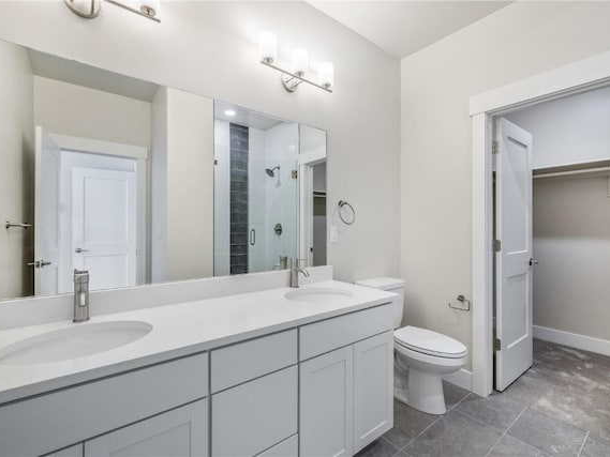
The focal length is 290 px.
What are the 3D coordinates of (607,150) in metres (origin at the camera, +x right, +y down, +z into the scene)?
(2.60, -0.67, 2.58)

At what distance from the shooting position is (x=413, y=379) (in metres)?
1.95

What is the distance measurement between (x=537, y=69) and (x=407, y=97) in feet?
2.91

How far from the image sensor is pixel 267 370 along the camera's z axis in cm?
108

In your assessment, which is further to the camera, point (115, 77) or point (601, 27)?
point (601, 27)

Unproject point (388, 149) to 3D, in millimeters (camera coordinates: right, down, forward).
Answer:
(700, -665, 2473)

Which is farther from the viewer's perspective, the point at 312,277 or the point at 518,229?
the point at 518,229

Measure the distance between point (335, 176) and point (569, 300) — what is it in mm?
2671

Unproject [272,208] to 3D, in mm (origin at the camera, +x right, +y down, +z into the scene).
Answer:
(-197, -124, 1777)

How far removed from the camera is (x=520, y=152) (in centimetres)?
233

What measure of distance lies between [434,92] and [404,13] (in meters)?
0.62

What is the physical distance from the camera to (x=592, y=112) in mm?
2677

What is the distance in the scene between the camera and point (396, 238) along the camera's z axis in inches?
99.9

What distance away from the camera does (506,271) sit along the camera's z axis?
7.06 feet

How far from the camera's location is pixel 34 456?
671 mm

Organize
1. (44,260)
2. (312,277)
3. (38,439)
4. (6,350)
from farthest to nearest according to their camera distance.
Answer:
(312,277), (44,260), (6,350), (38,439)

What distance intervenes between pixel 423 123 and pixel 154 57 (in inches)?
78.1

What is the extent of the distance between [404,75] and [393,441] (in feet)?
8.83

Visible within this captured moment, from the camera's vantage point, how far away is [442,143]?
90.5 inches

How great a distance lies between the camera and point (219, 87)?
1.54 m

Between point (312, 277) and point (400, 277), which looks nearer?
point (312, 277)

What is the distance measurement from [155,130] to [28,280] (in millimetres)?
793

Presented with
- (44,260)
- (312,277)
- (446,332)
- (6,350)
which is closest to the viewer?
(6,350)
